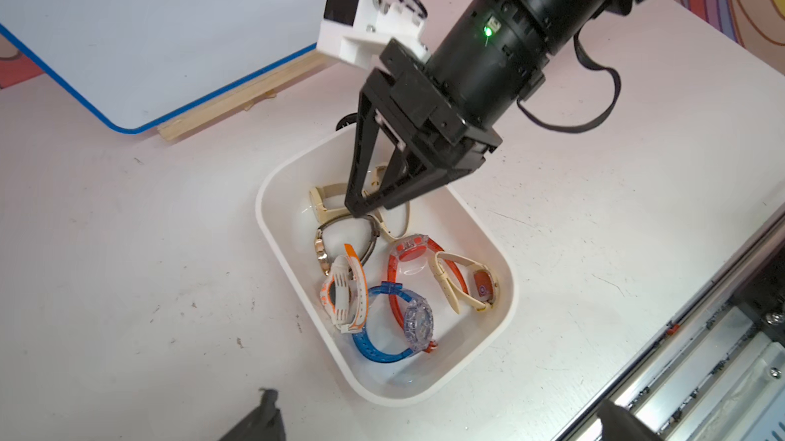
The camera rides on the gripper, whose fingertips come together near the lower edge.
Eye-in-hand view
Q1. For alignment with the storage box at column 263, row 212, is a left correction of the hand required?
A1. Yes.

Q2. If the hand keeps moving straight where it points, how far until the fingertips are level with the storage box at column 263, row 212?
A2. 227 mm.

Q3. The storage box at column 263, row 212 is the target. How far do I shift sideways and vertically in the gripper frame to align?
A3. 162 mm left and 34 mm down.

